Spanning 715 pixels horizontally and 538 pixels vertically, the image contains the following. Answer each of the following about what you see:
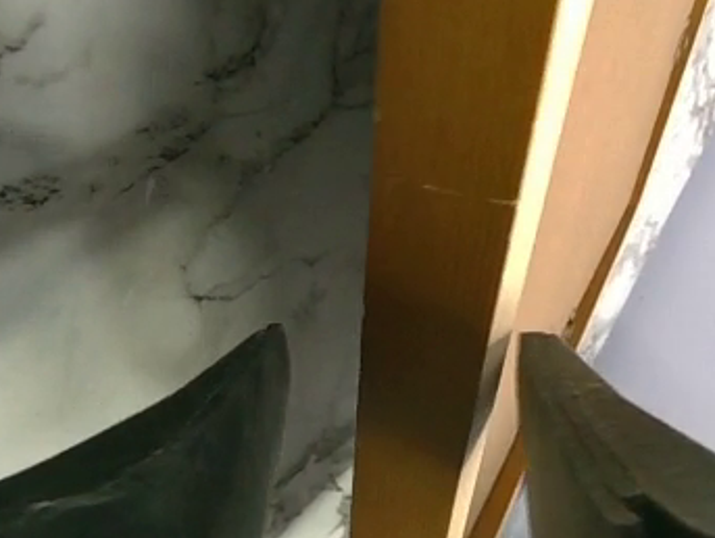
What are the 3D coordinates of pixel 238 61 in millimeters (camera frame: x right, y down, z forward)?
(-24, -43, 172)

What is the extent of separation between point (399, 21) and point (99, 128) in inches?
2.95

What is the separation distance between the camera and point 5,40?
0.129 meters

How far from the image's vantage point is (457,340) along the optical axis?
122 millimetres

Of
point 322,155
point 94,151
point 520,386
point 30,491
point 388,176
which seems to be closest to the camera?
point 30,491

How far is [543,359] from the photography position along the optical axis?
0.121 meters

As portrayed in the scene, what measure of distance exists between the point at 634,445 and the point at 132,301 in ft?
0.408

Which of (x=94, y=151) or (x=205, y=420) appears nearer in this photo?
(x=205, y=420)

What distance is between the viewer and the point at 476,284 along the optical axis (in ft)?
0.374

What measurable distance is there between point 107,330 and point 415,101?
4.13 inches

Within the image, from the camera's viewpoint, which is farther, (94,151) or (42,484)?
(94,151)

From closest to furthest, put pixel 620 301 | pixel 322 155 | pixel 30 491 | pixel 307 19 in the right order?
pixel 30 491
pixel 307 19
pixel 322 155
pixel 620 301

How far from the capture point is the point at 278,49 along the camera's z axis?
18.0 cm

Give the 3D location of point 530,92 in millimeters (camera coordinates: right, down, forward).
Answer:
(20, -21, 94)

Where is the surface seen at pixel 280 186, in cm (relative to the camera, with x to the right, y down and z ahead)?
(-1.9, -2.1, 20.6)

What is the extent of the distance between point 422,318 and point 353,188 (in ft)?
0.383

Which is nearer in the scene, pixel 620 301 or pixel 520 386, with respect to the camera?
pixel 520 386

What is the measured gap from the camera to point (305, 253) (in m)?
0.232

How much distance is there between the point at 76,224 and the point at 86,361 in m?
0.036

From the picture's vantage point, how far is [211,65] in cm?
16.6

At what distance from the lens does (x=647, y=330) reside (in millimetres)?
741

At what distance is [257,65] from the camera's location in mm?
177
